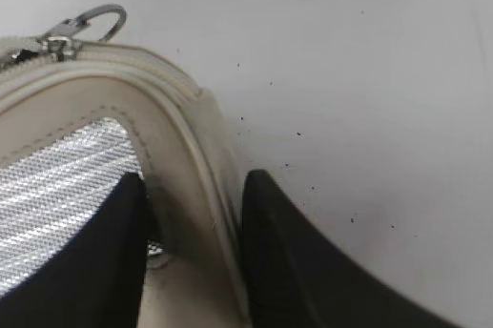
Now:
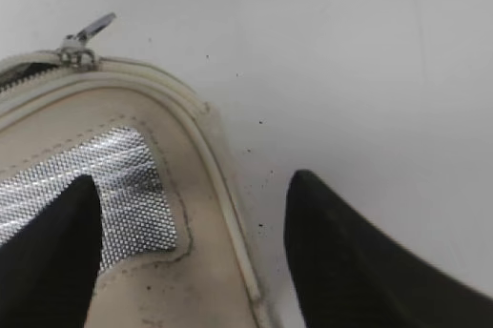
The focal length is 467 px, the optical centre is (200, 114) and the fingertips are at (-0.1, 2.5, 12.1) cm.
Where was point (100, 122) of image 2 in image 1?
[81, 114]
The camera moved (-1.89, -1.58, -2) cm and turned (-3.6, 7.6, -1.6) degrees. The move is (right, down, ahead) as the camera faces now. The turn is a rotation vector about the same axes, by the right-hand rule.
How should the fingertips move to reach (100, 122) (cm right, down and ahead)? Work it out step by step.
In image 1: (81, 114)
Lens distortion: small
Corrected for the turn = (81, 114) rotated by (3.6, -7.6, 1.6) degrees = (12, 80)
Disparity in x = 12 - 100 = -88 px
Pixels from centre = 12 - 200 = -188 px
Depth = (focal length × move right - pixels from centre × move ahead) / disparity = (467 × (-1.89) - (-188) × (-2)) / (-88) = (-882.63 - 376) / (-88) = -1258.63 / (-88) = 14.3 cm
Right of the camera = (x - centre x) × depth / focal length = (100 - 200) × 14.3 / 467 = -3.1 cm
Down from the camera = (y - centre y) × depth / focal length = (122 - 114) × 14.3 / 467 = 0.2 cm
From the fingertips = (right, down, depth) - fingertips = (-3.1, 0.2, 14.3) - (-0.1, 2.5, 12.1) = (-3.0, -2.3, 2.2) cm
Between the fingers? no
